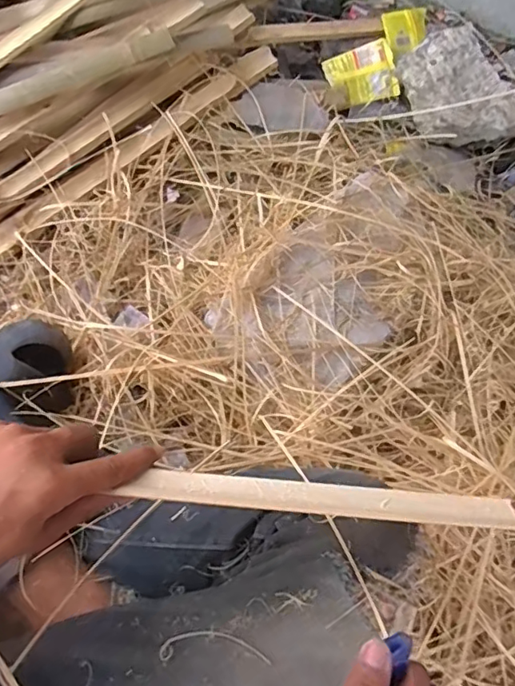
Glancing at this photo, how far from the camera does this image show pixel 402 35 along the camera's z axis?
38.00 inches

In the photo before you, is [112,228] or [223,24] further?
[223,24]

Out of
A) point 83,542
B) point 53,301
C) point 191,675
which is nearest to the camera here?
point 191,675

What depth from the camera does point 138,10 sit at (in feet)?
2.773

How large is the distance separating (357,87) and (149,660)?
2.972 feet

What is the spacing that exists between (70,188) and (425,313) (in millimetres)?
528

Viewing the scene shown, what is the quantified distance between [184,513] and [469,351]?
15.79 inches

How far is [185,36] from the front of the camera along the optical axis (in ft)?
2.669

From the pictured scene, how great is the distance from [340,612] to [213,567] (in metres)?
0.136

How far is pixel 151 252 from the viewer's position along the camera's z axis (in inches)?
30.53

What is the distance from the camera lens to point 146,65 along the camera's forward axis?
799 mm

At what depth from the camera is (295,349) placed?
26.50 inches

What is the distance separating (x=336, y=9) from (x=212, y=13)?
0.928 feet

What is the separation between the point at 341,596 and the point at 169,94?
74.0 cm

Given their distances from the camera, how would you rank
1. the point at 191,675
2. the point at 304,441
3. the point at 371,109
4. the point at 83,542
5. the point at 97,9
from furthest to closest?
the point at 371,109
the point at 97,9
the point at 304,441
the point at 83,542
the point at 191,675

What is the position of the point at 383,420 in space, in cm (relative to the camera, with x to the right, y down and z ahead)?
(15.1, 9.3, 64.0)

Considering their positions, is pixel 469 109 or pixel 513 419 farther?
pixel 469 109

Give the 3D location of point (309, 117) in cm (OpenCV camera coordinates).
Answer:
(8.5, -37.4, 88.4)

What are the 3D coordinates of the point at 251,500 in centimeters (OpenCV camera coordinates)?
(-0.4, 10.3, 34.8)

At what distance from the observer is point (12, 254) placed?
29.53 inches

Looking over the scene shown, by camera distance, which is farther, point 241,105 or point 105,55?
point 241,105

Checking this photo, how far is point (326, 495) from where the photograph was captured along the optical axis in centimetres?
35.8

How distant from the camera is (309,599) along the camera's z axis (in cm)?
41.7
